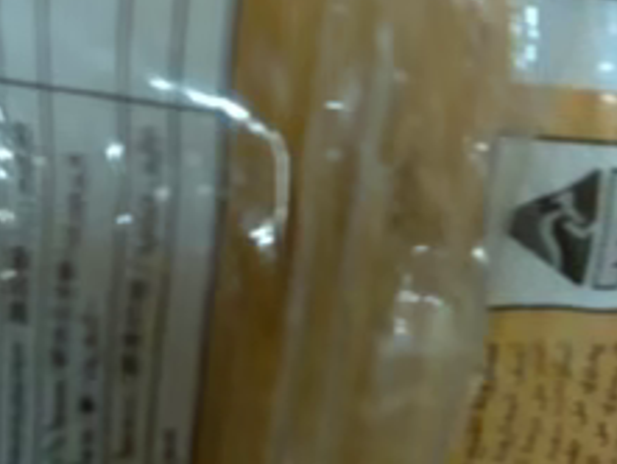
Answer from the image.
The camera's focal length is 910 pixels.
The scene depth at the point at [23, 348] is 6 centimeters.
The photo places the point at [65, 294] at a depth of 6 centimeters.
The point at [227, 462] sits 6 centimeters from the camera.
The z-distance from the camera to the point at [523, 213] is 6 centimeters.
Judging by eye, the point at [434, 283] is 6 centimeters from the camera.
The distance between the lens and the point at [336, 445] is 6 centimeters.
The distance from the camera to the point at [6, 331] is 6 centimeters.
